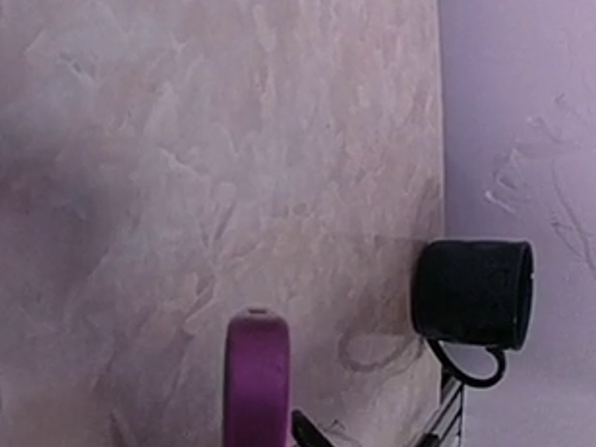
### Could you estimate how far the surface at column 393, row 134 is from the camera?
About 48.6 cm

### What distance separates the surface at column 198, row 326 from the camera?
About 28.5 cm

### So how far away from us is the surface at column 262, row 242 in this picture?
About 33.0 cm

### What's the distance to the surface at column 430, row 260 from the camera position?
About 54.7 cm

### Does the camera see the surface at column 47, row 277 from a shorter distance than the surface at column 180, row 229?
Yes

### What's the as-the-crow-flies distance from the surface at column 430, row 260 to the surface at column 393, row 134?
About 11.8 cm

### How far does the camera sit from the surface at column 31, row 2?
About 19.3 cm

